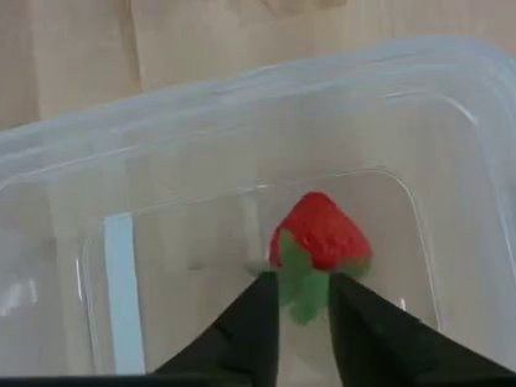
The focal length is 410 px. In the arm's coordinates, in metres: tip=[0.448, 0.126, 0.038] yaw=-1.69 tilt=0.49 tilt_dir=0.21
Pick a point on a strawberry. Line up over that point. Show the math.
Strawberry: pixel (319, 241)
Spot straight below the gripper: (317, 286)
Error right in the image ~ 0.000 m
Error up in the image ~ 0.014 m
Image right, in the arm's axes = (cos(yaw), sin(yaw)) = (cos(-1.69), sin(-1.69)) = (-0.119, -0.993)
Image up, in the arm's axes = (-sin(yaw), cos(yaw)) = (0.993, -0.119)
Move = error right * image right + error up * image up = 0.000 * (-0.119, -0.993) + 0.014 * (0.993, -0.119) = (0.014, -0.002) m
Goal = tip + move = (0.448, 0.126) + (0.014, -0.002) = (0.462, 0.124) m
Length of the move = sqrt(0.014**2 + (-0.002)**2) = 0.014 m
Lined up before the move (within 0.02 m)? 0.014 < 0.02, so yes
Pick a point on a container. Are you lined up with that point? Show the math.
Container: pixel (93, 217)
Spot straight below the gripper: (317, 286)
Error right in the image ~ -0.093 m
Error up in the image ~ 0.025 m
Image right, in the arm's axes = (cos(yaw), sin(yaw)) = (cos(-1.69), sin(-1.69)) = (-0.119, -0.993)
Image up, in the arm's axes = (-sin(yaw), cos(yaw)) = (0.993, -0.119)
Move = error right * image right + error up * image up = -0.093 * (-0.119, -0.993) + 0.025 * (0.993, -0.119) = (0.036, 0.089) m
Goal = tip + move = (0.448, 0.126) + (0.036, 0.089) = (0.484, 0.215) m
Length of the move = sqrt(0.036**2 + 0.089**2) = 0.096 m
Lined up (within 0.02 m)? 0.096 >= 0.02, so no
